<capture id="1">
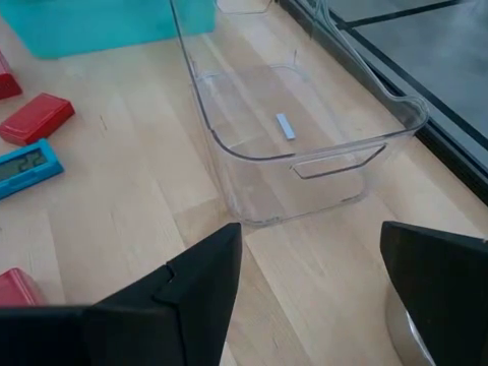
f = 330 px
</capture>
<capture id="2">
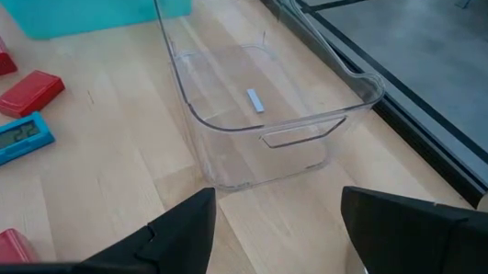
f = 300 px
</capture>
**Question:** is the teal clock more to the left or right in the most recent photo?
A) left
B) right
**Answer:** A

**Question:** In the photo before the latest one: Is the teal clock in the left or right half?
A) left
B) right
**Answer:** A

